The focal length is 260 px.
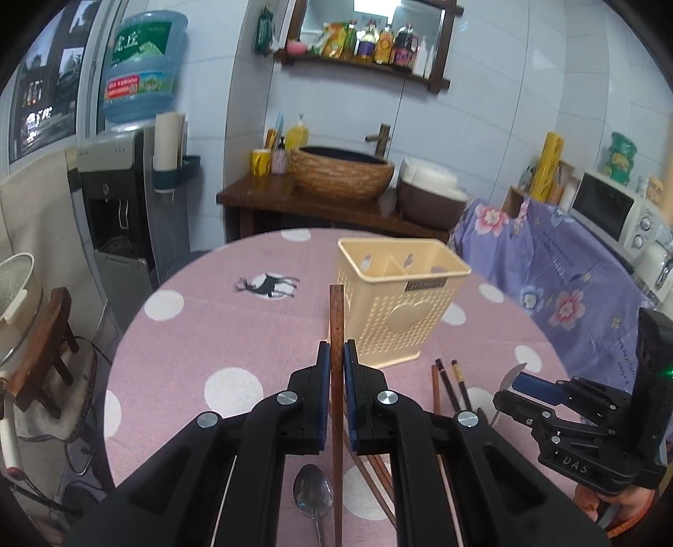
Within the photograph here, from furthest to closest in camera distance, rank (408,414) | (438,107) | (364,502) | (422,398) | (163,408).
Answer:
(438,107) → (422,398) → (163,408) → (364,502) → (408,414)

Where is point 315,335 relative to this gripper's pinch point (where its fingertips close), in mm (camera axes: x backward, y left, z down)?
(-226, 30, 39)

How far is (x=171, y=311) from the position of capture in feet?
1.096

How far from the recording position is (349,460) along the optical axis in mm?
220

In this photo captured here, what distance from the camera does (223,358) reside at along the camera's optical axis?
294mm

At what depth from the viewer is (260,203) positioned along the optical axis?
774mm

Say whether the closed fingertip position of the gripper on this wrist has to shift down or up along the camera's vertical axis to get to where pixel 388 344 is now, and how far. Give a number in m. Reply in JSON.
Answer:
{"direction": "down", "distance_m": 0.040}

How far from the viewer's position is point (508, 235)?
746mm

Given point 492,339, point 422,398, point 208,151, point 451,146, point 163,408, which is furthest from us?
point 451,146

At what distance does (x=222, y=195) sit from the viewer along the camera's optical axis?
29.74 inches

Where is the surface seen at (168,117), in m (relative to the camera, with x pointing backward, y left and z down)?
(-0.467, 0.447, -0.436)

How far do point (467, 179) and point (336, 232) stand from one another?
2.947ft

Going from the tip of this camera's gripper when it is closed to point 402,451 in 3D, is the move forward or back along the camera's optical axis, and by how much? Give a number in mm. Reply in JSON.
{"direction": "back", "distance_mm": 77}

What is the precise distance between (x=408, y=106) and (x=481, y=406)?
3.809 feet

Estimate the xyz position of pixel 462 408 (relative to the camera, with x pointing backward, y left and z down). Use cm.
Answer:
(-28.5, -16.5, 16.7)

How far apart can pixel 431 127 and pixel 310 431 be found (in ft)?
4.143

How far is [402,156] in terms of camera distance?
1.075 meters

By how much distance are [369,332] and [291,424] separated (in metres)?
0.206

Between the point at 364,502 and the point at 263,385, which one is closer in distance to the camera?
the point at 364,502

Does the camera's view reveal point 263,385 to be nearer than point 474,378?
Yes

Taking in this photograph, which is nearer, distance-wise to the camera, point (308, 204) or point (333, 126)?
point (308, 204)

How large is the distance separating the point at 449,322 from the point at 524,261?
0.686 meters

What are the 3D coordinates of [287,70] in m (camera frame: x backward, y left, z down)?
(-0.851, 0.224, -0.948)

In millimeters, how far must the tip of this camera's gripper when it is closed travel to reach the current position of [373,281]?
97

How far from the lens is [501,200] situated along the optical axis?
1142 mm

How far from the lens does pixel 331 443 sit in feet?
0.765

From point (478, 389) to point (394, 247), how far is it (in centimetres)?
24.2
